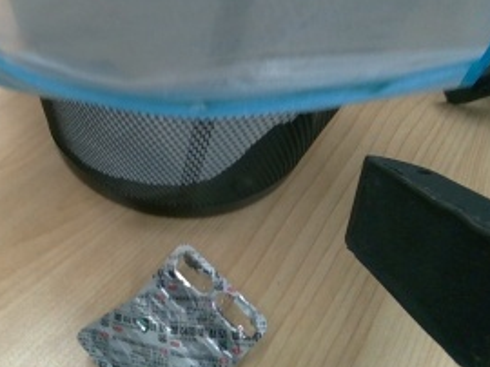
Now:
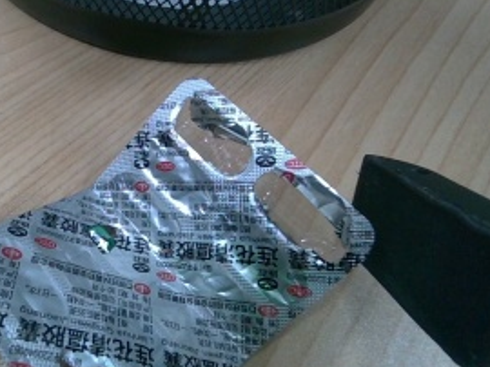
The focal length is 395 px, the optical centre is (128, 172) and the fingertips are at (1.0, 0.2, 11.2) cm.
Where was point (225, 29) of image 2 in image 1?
[205, 197]
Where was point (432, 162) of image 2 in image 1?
[320, 275]
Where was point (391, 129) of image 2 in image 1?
[298, 255]
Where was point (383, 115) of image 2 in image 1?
[294, 246]
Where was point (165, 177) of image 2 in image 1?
[172, 293]
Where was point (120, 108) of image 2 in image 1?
[147, 247]
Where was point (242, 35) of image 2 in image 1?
[213, 203]
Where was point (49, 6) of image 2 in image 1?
[105, 187]
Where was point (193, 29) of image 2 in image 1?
[185, 203]
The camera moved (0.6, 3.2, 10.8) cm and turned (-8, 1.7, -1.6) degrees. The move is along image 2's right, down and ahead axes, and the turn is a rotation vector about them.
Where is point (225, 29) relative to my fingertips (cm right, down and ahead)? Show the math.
Match in image 1: (205, 197)
Lens distortion: small
Corrected for the turn = (205, 197) rotated by (8, -1.7, 1.6) degrees = (193, 144)
Disparity in y = 144 - 29 = 115 px
Pixels from centre = 144 - 172 = -28 px
Depth = (focal length * move down - pixels from centre * move ahead) / disparity = (395 * 3.2 - (-28) * 10.8) / 115 = (1264 - (-302.4)) / 115 = 1566.4 / 115 = 13.6 cm
Right of the camera = (x - centre x) * depth / focal length = (225 - 128) * 13.6 / 395 = 3.3 cm
Down from the camera = (y - centre y) * depth / focal length = (29 - 172) * 13.6 / 395 = -4.9 cm
Offset = (right, down, depth) - fingertips = (3.3, -4.9, 13.6) - (1.0, 0.2, 11.2) = (2.3, -5.1, 2.4) cm
Between the fingers? no
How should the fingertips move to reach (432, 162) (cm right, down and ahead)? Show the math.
Match in image 1: (320, 275)
Lens distortion: small
Corrected for the turn = (320, 275) rotated by (8, -1.7, 1.6) degrees = (299, 222)
Disparity in x = 299 - 432 = -133 px
Pixels from centre = 299 - 128 = 171 px
Depth = (focal length * move right - pixels from centre * move ahead) / disparity = (395 * 0.6 - 171 * 10.8) / (-133) = (237 - 1846.8) / (-133) = -1609.8 / (-133) = 12.1 cm
Right of the camera = (x - centre x) * depth / focal length = (432 - 128) * 12.1 / 395 = 9.3 cm
Down from the camera = (y - centre y) * depth / focal length = (162 - 172) * 12.1 / 395 = -0.3 cm
Offset = (right, down, depth) - fingertips = (9.3, -0.3, 12.1) - (1.0, 0.2, 11.2) = (8.3, -0.5, 0.9) cm
Between the fingers? no
